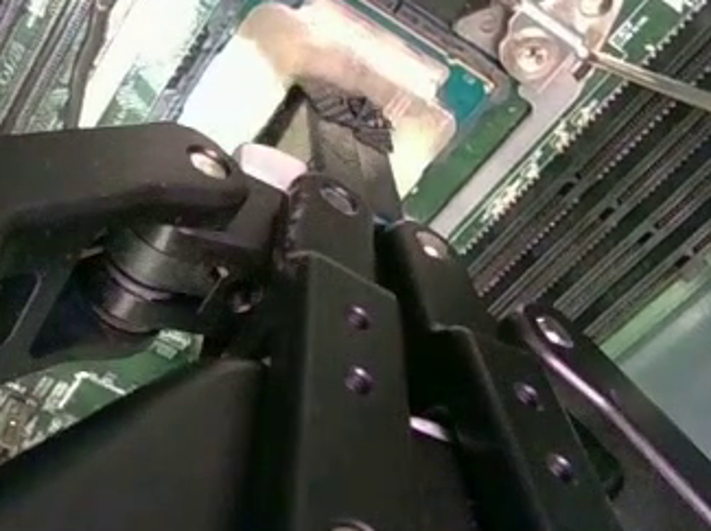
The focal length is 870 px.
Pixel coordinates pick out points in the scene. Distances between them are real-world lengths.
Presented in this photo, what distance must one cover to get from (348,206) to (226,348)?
3.1 centimetres

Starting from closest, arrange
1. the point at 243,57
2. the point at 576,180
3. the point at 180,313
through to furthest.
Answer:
the point at 180,313 < the point at 243,57 < the point at 576,180

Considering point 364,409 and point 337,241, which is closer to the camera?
point 364,409

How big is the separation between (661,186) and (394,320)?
93 mm

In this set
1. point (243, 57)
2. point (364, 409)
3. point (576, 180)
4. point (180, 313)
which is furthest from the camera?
point (576, 180)

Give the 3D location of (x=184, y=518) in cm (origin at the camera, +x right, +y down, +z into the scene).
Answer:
(-1.3, 2.0, 6.8)

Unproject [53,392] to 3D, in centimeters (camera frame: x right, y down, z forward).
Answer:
(-7.2, 3.0, 20.3)

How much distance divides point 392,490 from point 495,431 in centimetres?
2.0

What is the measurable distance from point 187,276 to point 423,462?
0.038 meters

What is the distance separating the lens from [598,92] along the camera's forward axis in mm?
160

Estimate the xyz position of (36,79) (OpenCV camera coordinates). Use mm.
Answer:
(-58, -34, 152)

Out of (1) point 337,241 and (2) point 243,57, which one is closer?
(1) point 337,241

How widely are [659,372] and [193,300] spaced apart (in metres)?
0.117

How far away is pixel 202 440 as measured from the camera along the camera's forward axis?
0.076 meters

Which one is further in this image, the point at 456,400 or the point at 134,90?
the point at 134,90

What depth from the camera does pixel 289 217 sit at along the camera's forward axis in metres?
0.114

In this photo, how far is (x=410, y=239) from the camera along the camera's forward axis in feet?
0.426

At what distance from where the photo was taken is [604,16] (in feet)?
0.491

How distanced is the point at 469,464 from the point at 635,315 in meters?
0.110

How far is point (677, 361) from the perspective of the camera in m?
0.188

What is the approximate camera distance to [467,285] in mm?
125

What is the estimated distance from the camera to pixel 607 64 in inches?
5.66

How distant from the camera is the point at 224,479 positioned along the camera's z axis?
74mm
